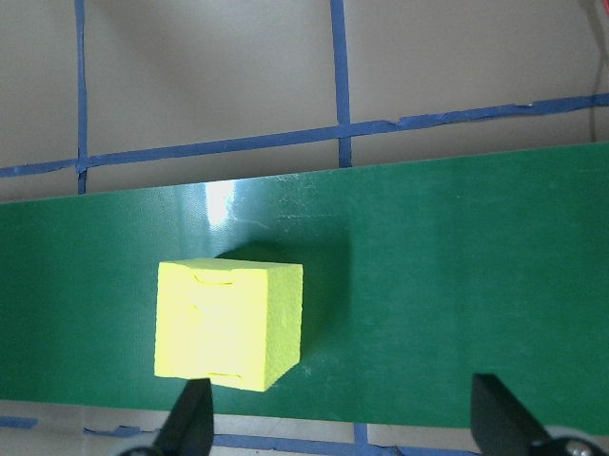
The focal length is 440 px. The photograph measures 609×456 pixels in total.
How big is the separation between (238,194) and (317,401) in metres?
0.136

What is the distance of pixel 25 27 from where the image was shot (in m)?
0.429

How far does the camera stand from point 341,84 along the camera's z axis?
1.118ft

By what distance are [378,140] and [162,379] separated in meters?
0.228

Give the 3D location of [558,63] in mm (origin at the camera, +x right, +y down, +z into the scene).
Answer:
(170, -112, 299)

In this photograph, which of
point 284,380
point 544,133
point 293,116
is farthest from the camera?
point 293,116

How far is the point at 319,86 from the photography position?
0.346 metres

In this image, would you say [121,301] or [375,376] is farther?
[121,301]

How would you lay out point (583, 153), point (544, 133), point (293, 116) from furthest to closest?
point (293, 116) → point (544, 133) → point (583, 153)

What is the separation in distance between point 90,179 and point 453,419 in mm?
354

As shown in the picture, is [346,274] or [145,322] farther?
[145,322]

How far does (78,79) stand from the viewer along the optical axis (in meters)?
0.411

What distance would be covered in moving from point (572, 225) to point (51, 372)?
1.151 ft

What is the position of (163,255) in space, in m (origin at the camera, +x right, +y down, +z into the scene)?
(-0.098, 0.019, 0.297)

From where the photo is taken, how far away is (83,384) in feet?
1.009

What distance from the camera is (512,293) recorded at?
0.236 meters

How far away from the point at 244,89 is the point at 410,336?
238mm

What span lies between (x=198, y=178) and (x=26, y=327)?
0.171 metres

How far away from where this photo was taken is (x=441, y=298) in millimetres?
246

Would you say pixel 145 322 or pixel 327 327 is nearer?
pixel 327 327

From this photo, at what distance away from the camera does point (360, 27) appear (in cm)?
33.7

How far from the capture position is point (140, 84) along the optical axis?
39.2cm

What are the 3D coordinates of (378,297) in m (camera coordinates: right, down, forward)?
(0.040, 0.041, 0.255)
